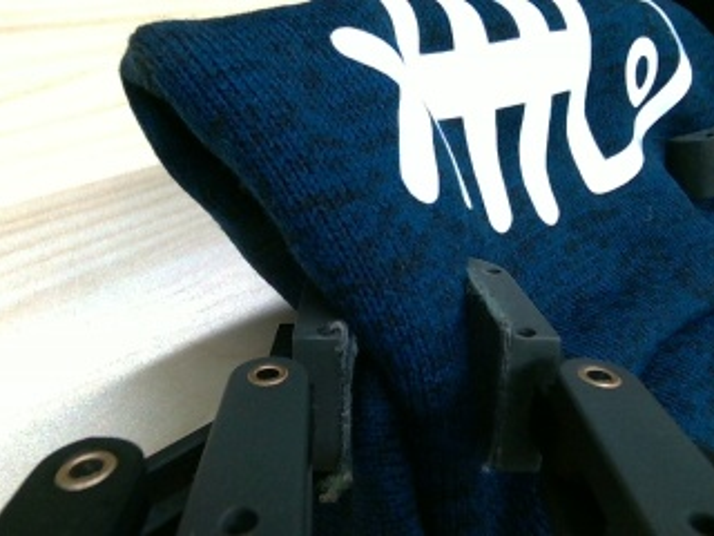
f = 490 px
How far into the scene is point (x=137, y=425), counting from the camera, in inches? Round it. Somewhere near 5 inches.
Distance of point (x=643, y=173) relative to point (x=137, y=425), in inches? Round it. approx 7 inches
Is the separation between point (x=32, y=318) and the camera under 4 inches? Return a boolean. False
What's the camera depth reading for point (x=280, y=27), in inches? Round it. It's roughly 3 inches from the lens.
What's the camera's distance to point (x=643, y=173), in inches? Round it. Maybe 7 inches.
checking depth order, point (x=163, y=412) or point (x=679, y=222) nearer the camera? The closer one is point (x=163, y=412).
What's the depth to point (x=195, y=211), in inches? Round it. 7 inches from the camera.
